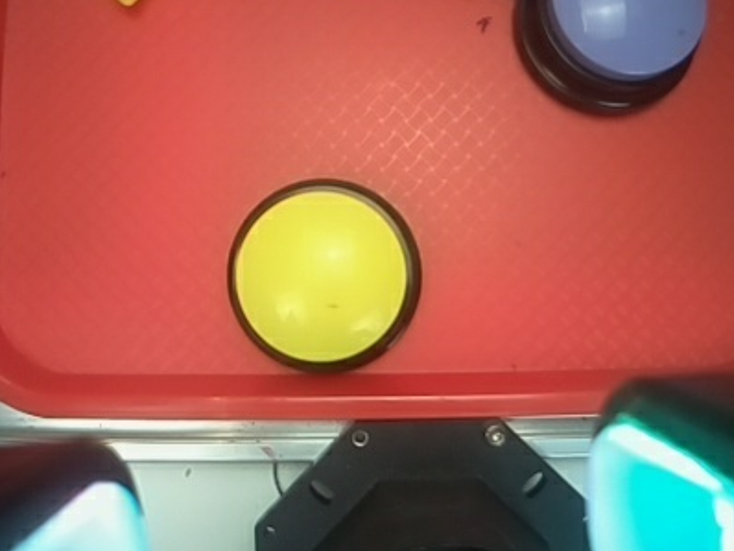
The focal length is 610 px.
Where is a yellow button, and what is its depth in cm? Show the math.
Pixel: (321, 275)
Endpoints: (229, 276), (419, 276)
Size in the image = 419 - 229 = 190 px
Actual size ≈ 8.0 cm
Distance from the camera = focal length · actual size / size in the image = 610 · 8.0 / 190 = 25.7 cm
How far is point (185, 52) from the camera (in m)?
0.288
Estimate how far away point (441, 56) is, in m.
0.291
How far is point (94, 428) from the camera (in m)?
0.278
